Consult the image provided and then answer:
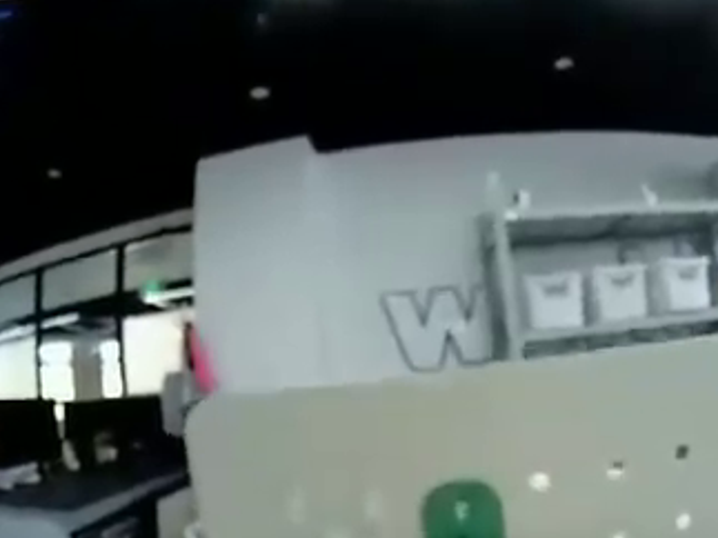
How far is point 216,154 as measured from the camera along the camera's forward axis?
2884 mm

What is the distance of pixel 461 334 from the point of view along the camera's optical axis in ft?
8.46

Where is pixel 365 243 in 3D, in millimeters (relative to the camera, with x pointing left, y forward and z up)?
(-36, 2757, 148)

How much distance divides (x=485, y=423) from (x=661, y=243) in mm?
2995

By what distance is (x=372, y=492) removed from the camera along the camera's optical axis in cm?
13.4

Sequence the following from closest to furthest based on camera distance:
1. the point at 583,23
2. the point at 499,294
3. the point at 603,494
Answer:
1. the point at 603,494
2. the point at 583,23
3. the point at 499,294

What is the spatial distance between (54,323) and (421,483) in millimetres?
4465

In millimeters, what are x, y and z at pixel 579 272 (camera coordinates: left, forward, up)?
(-967, 1938, 3)

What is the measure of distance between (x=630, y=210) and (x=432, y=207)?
1134 millimetres

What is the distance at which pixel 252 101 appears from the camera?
2499 millimetres

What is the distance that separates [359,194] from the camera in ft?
9.30

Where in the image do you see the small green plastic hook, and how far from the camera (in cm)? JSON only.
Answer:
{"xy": [461, 536], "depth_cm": 12.2}

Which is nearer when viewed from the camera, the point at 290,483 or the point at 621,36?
the point at 290,483

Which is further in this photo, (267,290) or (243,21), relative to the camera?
(267,290)

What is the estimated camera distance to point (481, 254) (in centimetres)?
264.6

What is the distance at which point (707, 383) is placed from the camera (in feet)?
0.41

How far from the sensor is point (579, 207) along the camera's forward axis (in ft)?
6.78

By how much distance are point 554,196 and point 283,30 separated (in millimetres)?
1815
